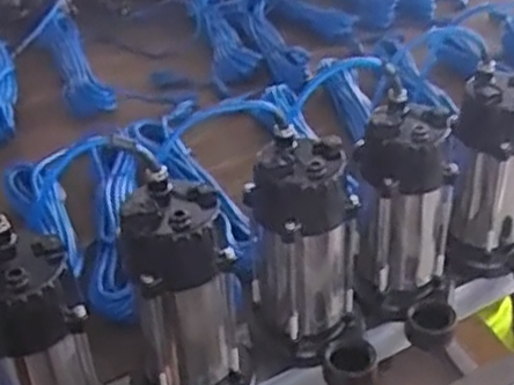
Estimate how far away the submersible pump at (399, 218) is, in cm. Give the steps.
Opposite edges: (396, 88), (401, 319)
True size ≈ 24.9 cm
Size in the image = √((401 − 396)² + (319 − 88)²) = 231 px
Focal length ≈ 830 px
Distance from the camera = focal length × true size ÷ size in the image = 830 × 24.9 ÷ 231 = 89.5 cm
